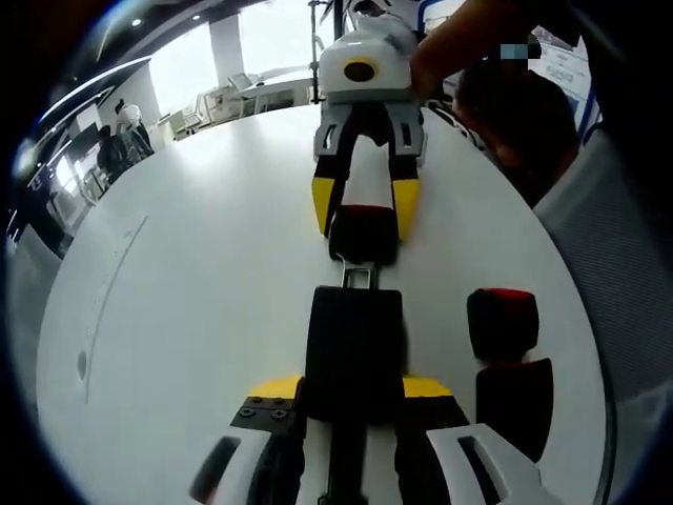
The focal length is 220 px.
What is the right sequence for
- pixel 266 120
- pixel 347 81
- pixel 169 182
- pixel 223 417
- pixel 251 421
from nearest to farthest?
1. pixel 251 421
2. pixel 223 417
3. pixel 347 81
4. pixel 169 182
5. pixel 266 120

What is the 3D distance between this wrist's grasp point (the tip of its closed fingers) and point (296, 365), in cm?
3.8

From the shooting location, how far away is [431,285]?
160 mm

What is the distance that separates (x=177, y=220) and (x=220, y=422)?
9.48 inches

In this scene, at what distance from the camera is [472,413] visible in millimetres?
103

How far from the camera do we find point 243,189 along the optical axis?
0.790ft

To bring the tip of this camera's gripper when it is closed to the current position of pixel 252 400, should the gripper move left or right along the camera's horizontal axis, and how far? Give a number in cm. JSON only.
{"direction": "left", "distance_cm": 4.2}

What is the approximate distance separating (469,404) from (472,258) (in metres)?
0.121

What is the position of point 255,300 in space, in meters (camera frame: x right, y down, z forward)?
(-0.069, 0.024, 0.156)

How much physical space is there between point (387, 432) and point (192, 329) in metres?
0.158

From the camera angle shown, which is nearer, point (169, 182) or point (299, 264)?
point (299, 264)

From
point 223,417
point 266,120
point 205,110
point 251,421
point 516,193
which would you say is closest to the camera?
point 251,421

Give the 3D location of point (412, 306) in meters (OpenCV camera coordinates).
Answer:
(0.046, 0.027, 0.151)

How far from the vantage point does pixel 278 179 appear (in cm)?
24.8

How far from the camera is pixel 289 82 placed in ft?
4.286

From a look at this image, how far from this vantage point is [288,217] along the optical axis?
0.679ft

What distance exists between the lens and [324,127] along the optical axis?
0.572 ft

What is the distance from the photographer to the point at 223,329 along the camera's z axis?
0.142m

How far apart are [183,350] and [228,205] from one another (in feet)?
0.546

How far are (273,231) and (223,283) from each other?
0.217 ft

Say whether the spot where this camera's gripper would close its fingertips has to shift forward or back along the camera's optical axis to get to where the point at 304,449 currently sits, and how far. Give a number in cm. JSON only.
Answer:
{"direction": "back", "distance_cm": 1.8}

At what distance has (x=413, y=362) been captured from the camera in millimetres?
128

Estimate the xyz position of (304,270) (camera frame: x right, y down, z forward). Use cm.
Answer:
(-3.3, 0.2, 17.0)

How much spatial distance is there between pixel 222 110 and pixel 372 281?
423.2 cm

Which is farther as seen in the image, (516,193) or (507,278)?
(516,193)

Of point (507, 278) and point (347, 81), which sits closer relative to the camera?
point (347, 81)

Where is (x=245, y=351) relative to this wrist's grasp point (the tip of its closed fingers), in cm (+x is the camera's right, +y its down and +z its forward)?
(-7.3, -0.1, 1.8)
